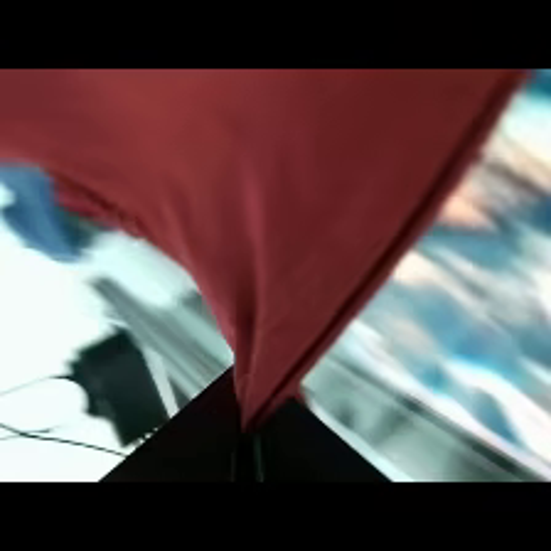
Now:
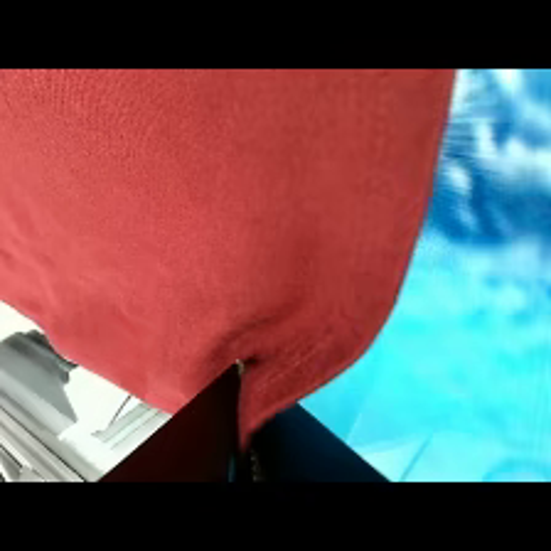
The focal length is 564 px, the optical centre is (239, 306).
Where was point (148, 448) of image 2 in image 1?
on the gripper
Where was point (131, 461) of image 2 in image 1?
on the gripper
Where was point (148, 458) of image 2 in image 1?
on the gripper
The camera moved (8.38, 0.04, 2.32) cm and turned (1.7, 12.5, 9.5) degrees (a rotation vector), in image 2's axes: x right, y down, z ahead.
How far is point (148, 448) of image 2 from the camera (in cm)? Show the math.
Match in image 1: it moves with the camera, so can't triangulate
Estimated depth ≈ 13.3 cm
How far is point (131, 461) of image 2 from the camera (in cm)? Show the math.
Match in image 1: it moves with the camera, so can't triangulate
Estimated depth ≈ 13.1 cm
